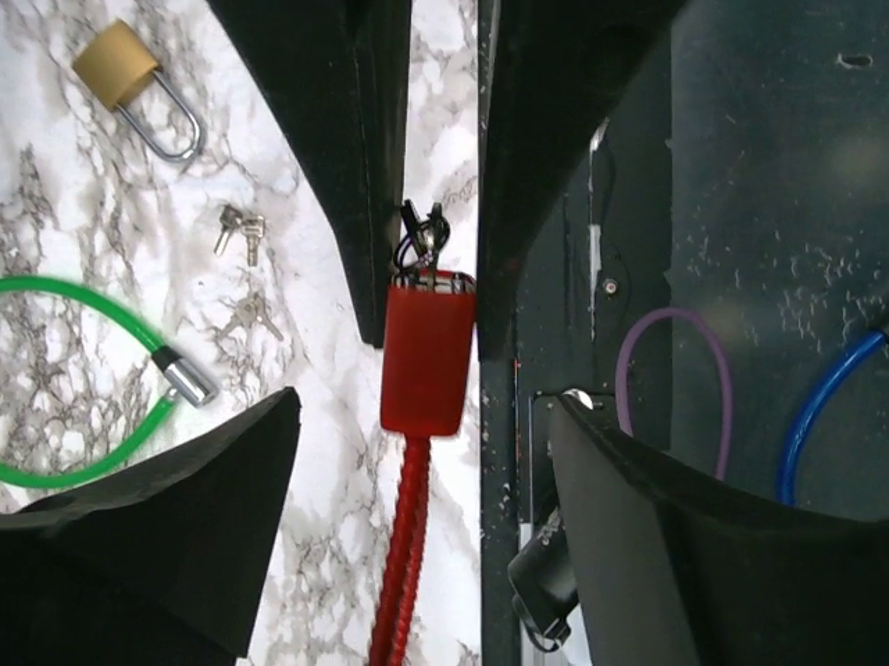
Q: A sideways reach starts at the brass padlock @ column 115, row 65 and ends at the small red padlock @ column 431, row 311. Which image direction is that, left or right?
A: right
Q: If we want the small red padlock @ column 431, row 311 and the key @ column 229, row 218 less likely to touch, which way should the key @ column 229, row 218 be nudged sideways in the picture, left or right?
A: left
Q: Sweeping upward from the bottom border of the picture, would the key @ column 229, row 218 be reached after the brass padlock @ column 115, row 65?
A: no
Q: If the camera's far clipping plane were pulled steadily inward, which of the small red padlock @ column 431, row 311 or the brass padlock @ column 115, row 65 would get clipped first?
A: the brass padlock
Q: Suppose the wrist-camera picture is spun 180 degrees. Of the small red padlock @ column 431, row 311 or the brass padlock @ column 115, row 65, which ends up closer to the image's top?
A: the small red padlock
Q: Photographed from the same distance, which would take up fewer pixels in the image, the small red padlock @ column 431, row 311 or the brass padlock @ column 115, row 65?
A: the small red padlock
